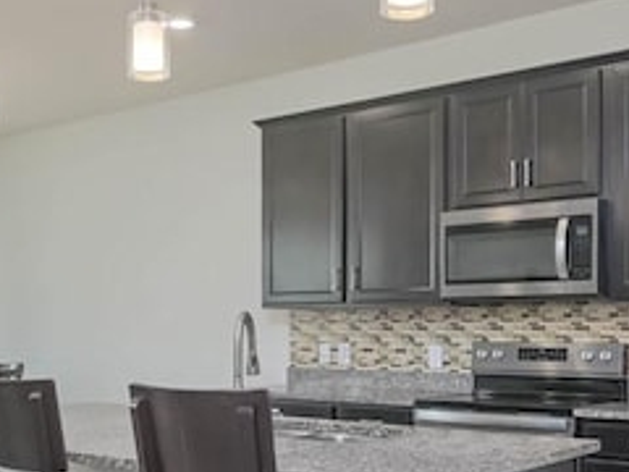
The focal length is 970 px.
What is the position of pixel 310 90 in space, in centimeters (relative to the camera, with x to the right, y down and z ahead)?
(-4, -84, 581)

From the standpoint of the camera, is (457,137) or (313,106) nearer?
(457,137)

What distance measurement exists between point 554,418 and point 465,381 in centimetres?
97

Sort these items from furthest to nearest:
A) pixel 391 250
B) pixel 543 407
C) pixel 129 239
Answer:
pixel 129 239
pixel 391 250
pixel 543 407

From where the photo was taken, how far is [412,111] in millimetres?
4956

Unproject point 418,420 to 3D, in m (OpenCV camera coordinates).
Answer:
(0.47, 0.85, 4.46)

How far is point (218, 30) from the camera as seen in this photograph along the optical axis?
4.96m

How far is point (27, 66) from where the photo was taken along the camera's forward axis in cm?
556

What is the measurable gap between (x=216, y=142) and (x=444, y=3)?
6.50ft

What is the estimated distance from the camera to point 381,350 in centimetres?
537

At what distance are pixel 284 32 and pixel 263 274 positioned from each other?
4.43 feet

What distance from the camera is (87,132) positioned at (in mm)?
7002

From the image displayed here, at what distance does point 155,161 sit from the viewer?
6.53m

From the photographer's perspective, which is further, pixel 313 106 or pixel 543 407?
pixel 313 106

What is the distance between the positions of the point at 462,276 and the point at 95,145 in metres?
3.28

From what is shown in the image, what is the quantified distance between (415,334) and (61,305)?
10.0 feet

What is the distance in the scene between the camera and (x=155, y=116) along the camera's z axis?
6.56 metres

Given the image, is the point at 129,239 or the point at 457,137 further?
the point at 129,239

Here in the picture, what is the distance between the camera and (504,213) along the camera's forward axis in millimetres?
4584

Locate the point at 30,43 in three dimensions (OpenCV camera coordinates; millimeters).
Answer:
(-1503, -1010, 5086)

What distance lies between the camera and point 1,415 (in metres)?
2.47

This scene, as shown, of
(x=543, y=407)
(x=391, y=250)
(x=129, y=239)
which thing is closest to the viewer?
(x=543, y=407)

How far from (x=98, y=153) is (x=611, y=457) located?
4297mm
